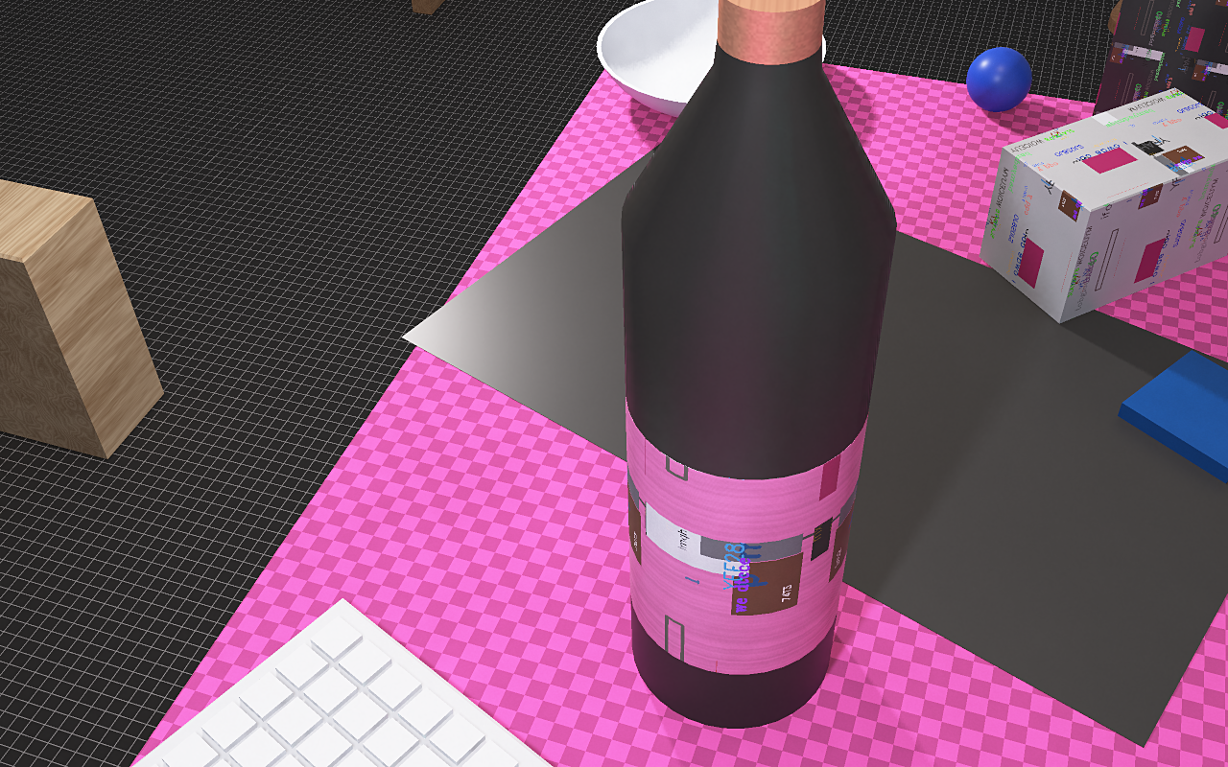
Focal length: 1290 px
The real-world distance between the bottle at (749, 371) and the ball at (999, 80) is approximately 0.539 m.
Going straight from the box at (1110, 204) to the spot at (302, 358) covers 1.609 m.
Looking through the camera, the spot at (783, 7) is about 0.351 m away.
